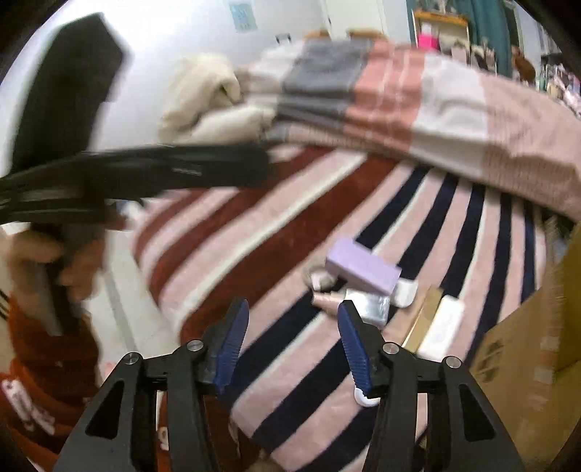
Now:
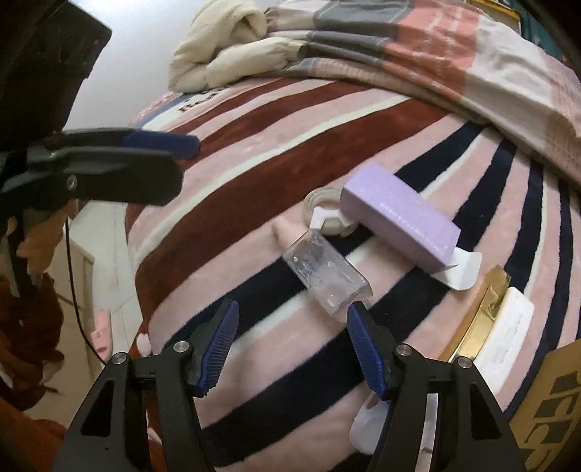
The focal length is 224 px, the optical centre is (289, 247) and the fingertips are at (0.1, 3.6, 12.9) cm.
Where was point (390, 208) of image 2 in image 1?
[354, 266]
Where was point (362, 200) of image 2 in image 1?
[338, 264]
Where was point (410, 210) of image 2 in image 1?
[366, 264]
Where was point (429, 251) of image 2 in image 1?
[378, 289]
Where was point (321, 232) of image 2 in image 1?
[320, 290]
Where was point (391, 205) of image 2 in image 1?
[355, 264]
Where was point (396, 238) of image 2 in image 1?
[360, 283]
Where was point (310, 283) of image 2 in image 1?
[316, 318]
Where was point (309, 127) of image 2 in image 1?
[293, 201]
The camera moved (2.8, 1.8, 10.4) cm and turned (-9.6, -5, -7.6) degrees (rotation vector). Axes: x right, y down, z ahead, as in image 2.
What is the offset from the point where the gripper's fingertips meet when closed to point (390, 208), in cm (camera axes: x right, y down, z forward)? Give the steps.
In image 1: (354, 266)
Lens distortion: too large to triangulate
Estimated depth ≈ 13.0 cm
Right of the camera ≈ 6.4 cm
Down from the camera ≈ -2.4 cm
From the fingertips = (right, down, depth) − fingertips = (6.4, -2.4, 13.0) − (0.1, 3.6, 12.9) = (6.3, -6.0, 0.1) cm
Between the fingers? no
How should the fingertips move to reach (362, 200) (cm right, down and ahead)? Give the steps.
In image 1: (338, 264)
Lens distortion: too large to triangulate
Estimated depth ≈ 13.6 cm
Right of the camera ≈ 4.7 cm
Down from the camera ≈ -3.0 cm
From the fingertips = (right, down, depth) − fingertips = (4.7, -3.0, 13.6) − (0.1, 3.6, 12.9) = (4.6, -6.6, 0.7) cm
Between the fingers? no
